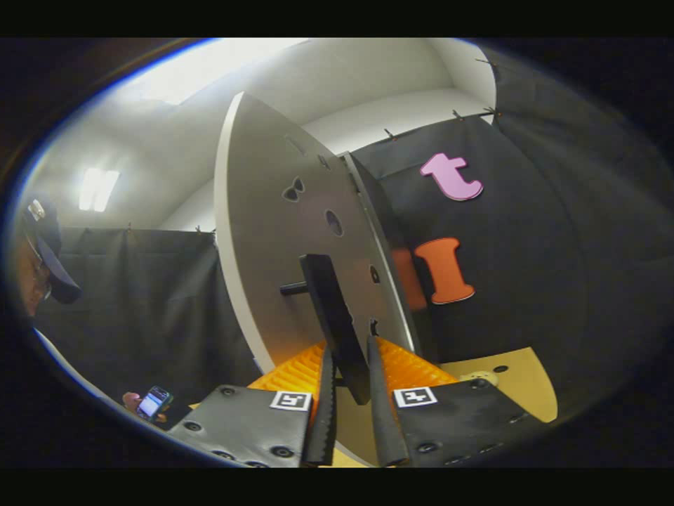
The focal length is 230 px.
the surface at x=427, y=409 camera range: 5.2 cm
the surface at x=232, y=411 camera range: 5.3 cm
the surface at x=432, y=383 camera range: 7.5 cm
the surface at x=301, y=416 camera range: 5.4 cm
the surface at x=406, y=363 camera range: 9.6 cm
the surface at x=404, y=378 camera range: 8.3 cm
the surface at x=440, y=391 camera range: 6.0 cm
